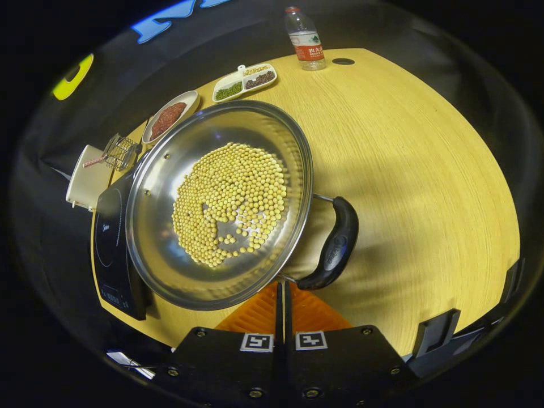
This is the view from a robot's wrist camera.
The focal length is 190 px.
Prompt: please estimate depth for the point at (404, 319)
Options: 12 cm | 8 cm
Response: 12 cm

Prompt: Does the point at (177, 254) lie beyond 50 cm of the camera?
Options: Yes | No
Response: No

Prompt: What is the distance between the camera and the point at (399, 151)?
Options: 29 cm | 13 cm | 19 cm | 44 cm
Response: 19 cm

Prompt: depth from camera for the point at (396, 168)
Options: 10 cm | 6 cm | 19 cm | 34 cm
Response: 19 cm

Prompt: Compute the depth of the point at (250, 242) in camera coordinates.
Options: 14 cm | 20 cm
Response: 20 cm

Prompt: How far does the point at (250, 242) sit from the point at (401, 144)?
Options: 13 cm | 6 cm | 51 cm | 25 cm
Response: 25 cm

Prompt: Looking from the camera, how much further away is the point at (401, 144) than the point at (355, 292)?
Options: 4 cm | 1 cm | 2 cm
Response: 4 cm

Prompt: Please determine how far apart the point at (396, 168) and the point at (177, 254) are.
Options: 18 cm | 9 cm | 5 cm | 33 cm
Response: 33 cm

